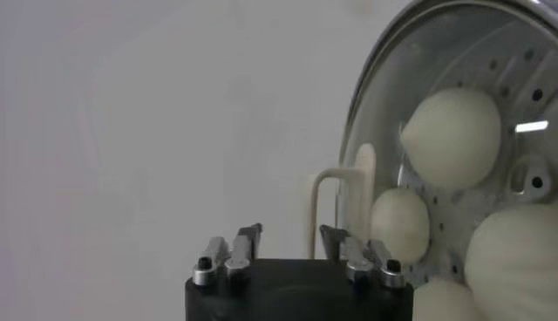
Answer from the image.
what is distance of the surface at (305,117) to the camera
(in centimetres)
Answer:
approximately 50 centimetres
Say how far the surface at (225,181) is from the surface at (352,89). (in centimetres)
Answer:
approximately 28 centimetres
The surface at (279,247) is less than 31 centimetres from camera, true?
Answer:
no
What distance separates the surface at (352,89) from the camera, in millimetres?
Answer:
approximately 507 millimetres
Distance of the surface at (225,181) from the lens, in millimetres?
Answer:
approximately 490 millimetres
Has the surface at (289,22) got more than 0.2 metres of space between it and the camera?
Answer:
yes
